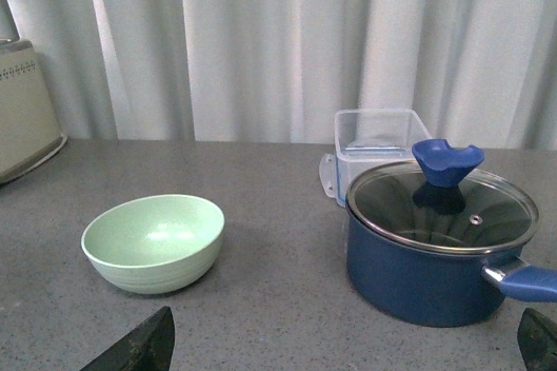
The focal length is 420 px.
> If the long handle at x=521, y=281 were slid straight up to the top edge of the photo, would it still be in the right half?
Yes
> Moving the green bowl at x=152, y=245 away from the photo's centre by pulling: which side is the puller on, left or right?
Left
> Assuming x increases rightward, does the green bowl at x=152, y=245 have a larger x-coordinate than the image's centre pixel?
No
